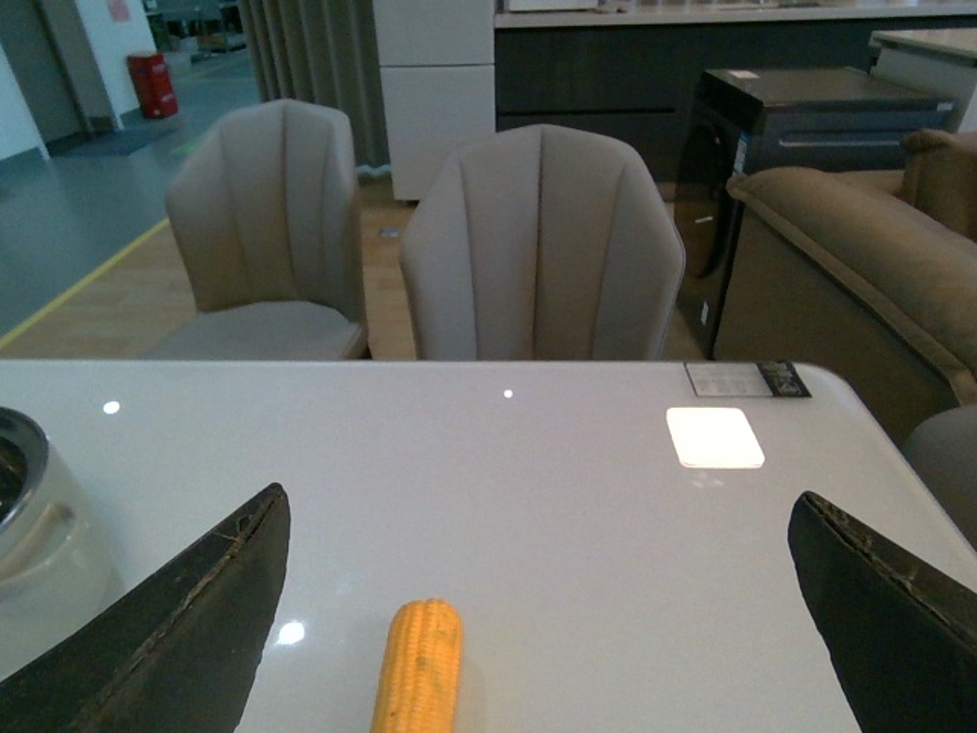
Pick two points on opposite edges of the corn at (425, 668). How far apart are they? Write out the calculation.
Physical span ≈ 4.9 cm
Edges: (383, 662), (460, 673)
Apparent span = sqrt((460 - 383)^2 + (673 - 662)^2) = 78 px
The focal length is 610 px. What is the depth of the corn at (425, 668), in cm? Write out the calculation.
Depth = focal length * physical span / apparent span = 610 * 4.9 / 78 = 38.3 cm
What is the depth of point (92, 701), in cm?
5.9
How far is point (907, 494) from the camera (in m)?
0.59
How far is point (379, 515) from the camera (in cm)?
56.9
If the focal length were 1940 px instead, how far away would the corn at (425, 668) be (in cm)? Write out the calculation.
Depth = focal length * physical span / apparent span = 1940 * 4.9 / 78 = 121.9 cm
